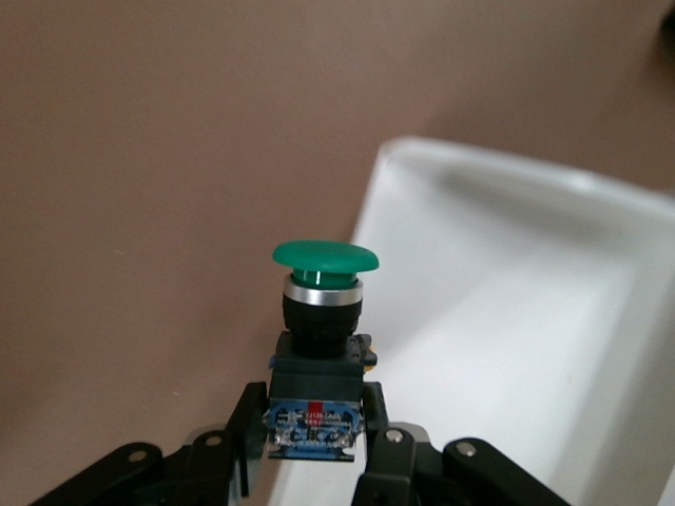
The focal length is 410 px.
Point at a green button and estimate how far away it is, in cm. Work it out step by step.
Location: (322, 264)
Edge pixels: (284, 265), (378, 265)
Apparent size = 378 - 284 = 94 px
True size ≈ 3.3 cm
Depth = focal length * true size / apparent size = 410 * 3.3 / 94 = 14.4 cm
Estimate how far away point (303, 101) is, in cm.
26.8
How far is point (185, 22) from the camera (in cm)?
25.7
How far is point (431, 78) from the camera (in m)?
0.269
